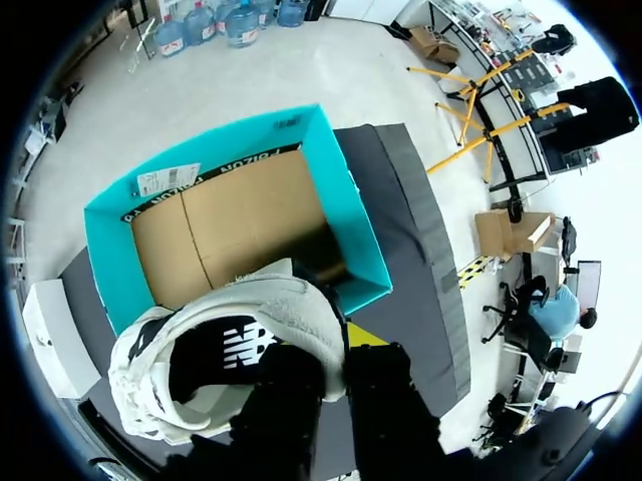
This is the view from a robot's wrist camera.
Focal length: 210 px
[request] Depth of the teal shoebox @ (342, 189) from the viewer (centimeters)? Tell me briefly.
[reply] From the viewpoint of this photo, the teal shoebox @ (342, 189) is 28.7 cm away.
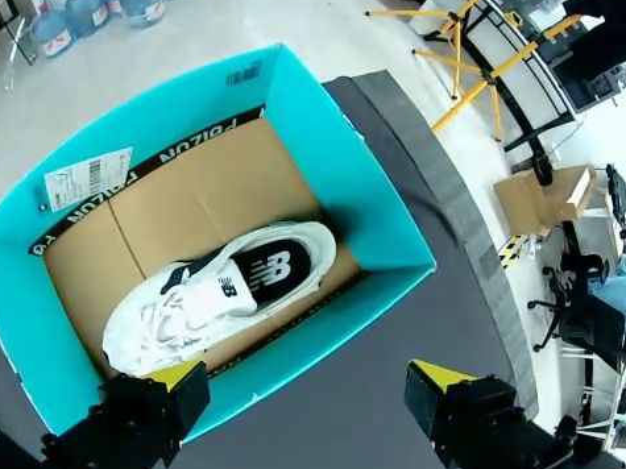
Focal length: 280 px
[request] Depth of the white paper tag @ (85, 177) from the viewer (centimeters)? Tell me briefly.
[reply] From the viewpoint of this photo, the white paper tag @ (85, 177) is 22.5 cm away.
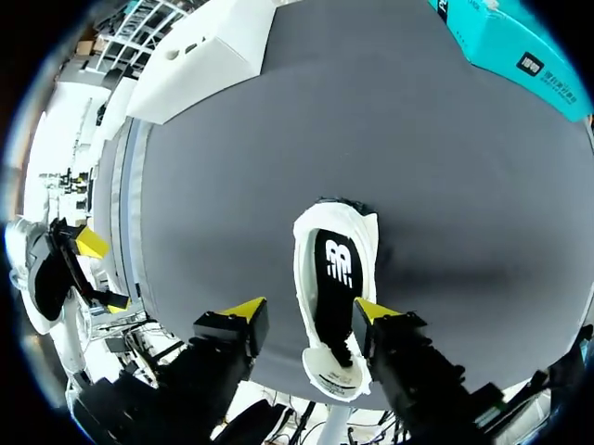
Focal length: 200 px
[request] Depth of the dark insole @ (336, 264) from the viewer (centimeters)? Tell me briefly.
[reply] From the viewpoint of this photo, the dark insole @ (336, 264) is 21.6 cm away.
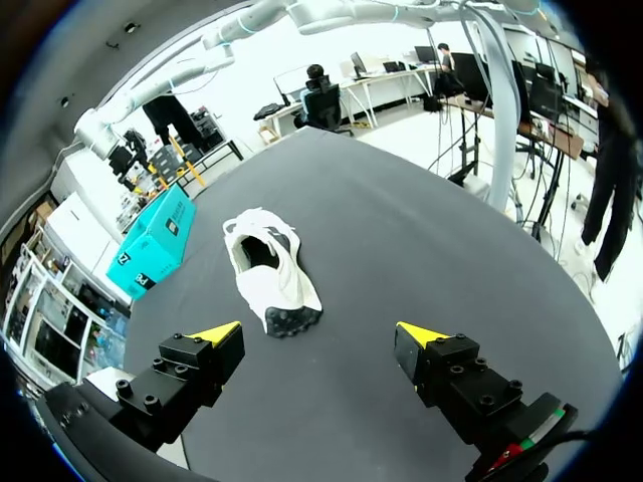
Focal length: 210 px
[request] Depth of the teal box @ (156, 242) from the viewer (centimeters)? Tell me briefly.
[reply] From the viewpoint of this photo, the teal box @ (156, 242) is 46.8 cm away.
